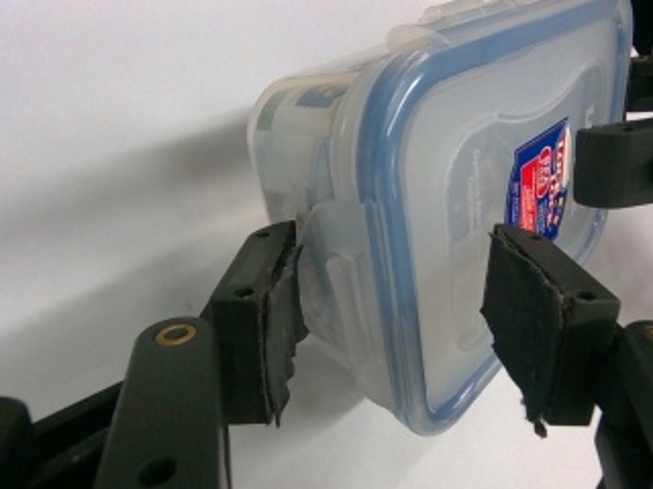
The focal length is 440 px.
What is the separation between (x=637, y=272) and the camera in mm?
247

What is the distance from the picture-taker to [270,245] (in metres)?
0.092

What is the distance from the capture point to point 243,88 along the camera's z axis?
0.170 meters

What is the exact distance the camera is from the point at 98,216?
0.130 meters

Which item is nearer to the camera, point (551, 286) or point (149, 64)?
point (551, 286)

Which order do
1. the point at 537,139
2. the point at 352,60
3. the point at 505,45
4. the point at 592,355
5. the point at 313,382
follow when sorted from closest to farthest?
the point at 592,355
the point at 505,45
the point at 537,139
the point at 313,382
the point at 352,60

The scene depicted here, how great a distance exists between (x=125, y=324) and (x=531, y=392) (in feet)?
0.335

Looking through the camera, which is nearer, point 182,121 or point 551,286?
point 551,286

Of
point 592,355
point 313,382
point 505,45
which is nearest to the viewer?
point 592,355

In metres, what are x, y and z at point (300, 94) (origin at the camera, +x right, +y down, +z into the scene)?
(-0.005, -0.033, 0.098)

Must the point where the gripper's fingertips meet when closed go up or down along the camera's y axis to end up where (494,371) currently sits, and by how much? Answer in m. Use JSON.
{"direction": "down", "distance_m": 0.030}

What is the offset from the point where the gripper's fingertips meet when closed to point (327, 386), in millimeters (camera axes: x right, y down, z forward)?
(-16, 38, 28)

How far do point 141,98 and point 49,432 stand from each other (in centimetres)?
11.6

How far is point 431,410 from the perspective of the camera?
4.02 inches

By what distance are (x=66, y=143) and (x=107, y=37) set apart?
44 millimetres

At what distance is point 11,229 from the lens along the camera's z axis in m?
0.120

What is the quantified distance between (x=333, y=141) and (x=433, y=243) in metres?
0.030

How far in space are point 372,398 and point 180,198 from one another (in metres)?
0.086

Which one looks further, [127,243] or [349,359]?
[127,243]

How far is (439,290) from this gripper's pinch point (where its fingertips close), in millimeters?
18

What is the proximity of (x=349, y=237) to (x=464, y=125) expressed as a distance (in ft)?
0.111

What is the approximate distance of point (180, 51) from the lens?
163mm

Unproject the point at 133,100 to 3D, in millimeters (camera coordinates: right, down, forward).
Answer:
(-63, -47, 148)

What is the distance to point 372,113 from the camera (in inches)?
3.05

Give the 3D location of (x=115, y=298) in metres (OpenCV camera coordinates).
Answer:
(-0.057, 0.015, 0.124)

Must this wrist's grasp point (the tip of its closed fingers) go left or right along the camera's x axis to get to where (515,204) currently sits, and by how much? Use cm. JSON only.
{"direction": "right", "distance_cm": 3.6}

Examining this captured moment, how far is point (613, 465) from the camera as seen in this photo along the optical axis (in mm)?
64
